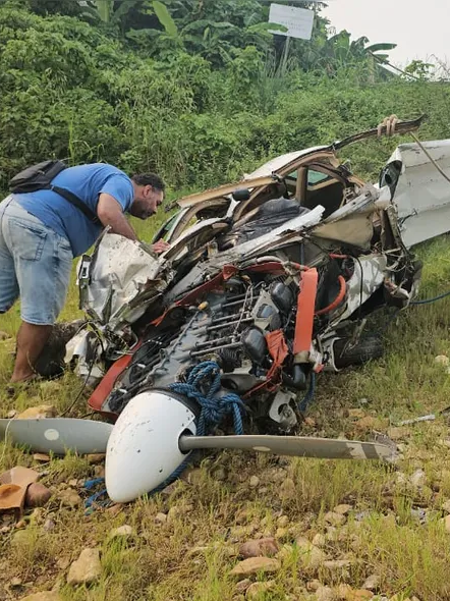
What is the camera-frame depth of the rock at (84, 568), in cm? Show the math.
Edges: (85, 548), (85, 583)
True size across the line of sight ≈ 13.8 cm
Apparent size = 583 − 548 = 35 px
Focal length ≈ 690 px
Distance from the camera = focal length × true size ÷ apparent size = 690 × 13.8 ÷ 35 = 272.1 cm
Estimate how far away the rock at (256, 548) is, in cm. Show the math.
Edges: (238, 548), (278, 546)
True size across the line of sight ≈ 16.6 cm
Apparent size = √((278 − 238)² + (548 − 546)²) = 40 px
Distance from the camera = focal length × true size ÷ apparent size = 690 × 16.6 ÷ 40 = 286.4 cm
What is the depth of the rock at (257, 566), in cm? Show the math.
Edges: (229, 571), (280, 562)
True size across the line of sight ≈ 20.4 cm
Apparent size = √((280 − 229)² + (571 − 562)²) = 52 px
Distance from the camera = focal length × true size ÷ apparent size = 690 × 20.4 ÷ 52 = 270.7 cm
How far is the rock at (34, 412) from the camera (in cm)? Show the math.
Edges: (13, 416), (55, 415)
True size across the line of sight ≈ 25.2 cm
Apparent size = √((55 − 13)² + (416 − 415)²) = 42 px
Distance from the camera = focal length × true size ÷ apparent size = 690 × 25.2 ÷ 42 = 414.0 cm
